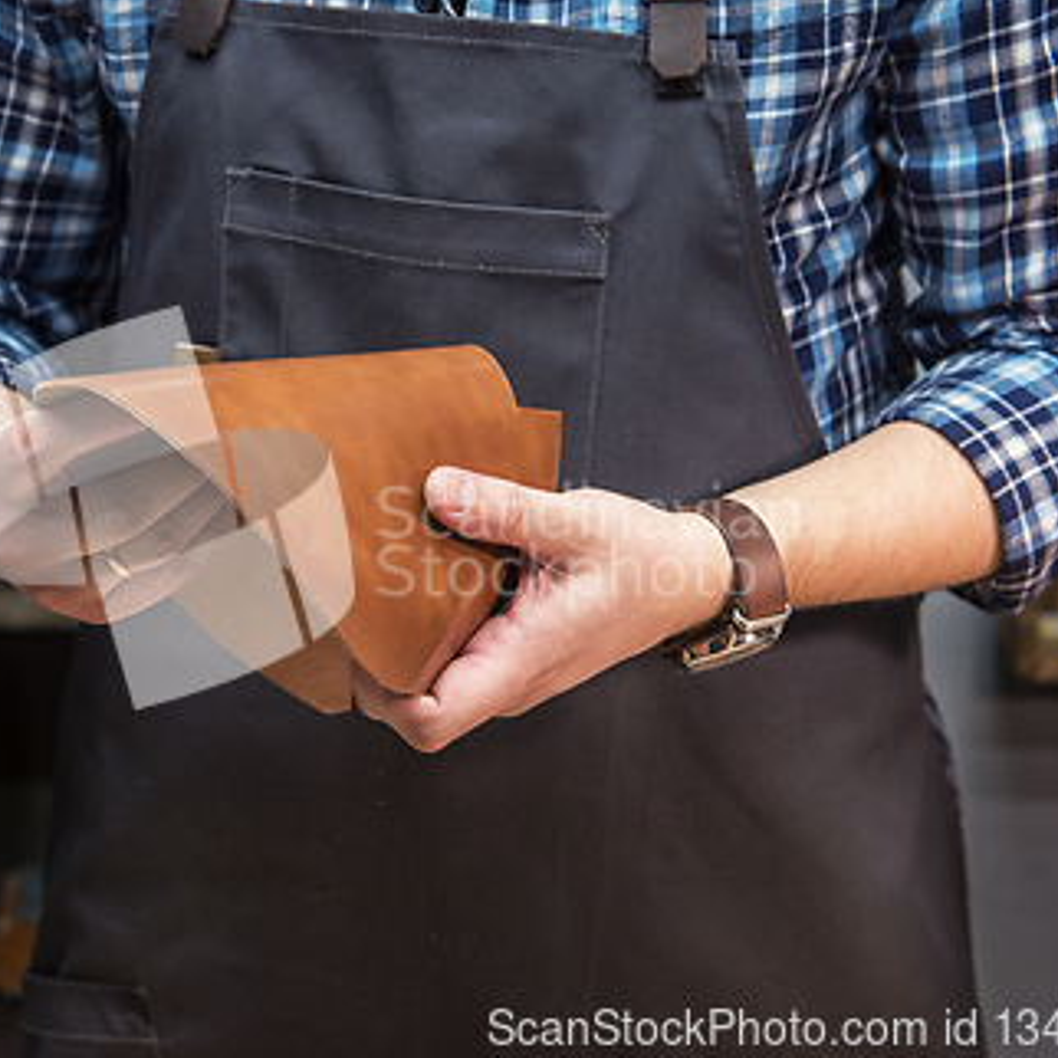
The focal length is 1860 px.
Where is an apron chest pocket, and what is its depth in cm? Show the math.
Pixel: (418, 287)
Edges: (225, 241), (602, 326)
Span in pixels = sqrt((602 - 225)**2 + (326 - 241)**2) = 386 px
True span ~ 16.5 cm
Distance = focal length * true span / span in pixels = 1860 * 16.5 / 386 = 79.5 cm
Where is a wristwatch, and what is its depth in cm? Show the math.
Pixel: (744, 596)
Edges: (721, 665), (754, 514)
Span in pixels = sqrt((754 - 721)**2 + (665 - 514)**2) = 155 px
True span ~ 6.3 cm
Distance = focal length * true span / span in pixels = 1860 * 6.3 / 155 = 75.6 cm
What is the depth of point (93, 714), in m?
0.880
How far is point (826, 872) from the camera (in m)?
0.852
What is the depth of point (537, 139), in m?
0.785
